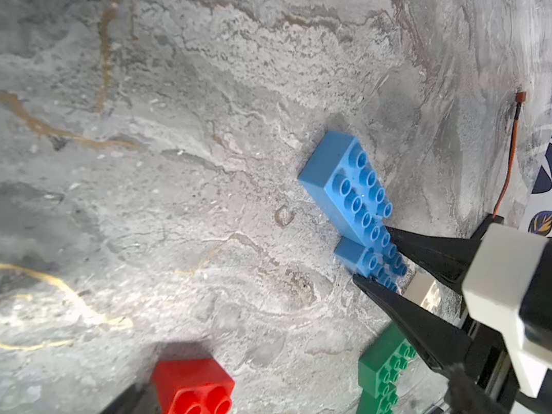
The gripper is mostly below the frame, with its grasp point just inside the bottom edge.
What's the left-right and up-down distance between where the gripper is pointing and the green brick located at column 375, row 410? (in mm) A rough figure will do. Positive means right and down.
=> [64, 203]
gripper pushed 230 millimetres where it points... still short of the green brick located at column 375, row 410? Yes or no?
=> No
If I wanted my jaws lined up with the red lego brick located at column 194, row 386, how far would I slide sideways? (in mm) A rough figure will do. Use signs: + is right.
=> -46
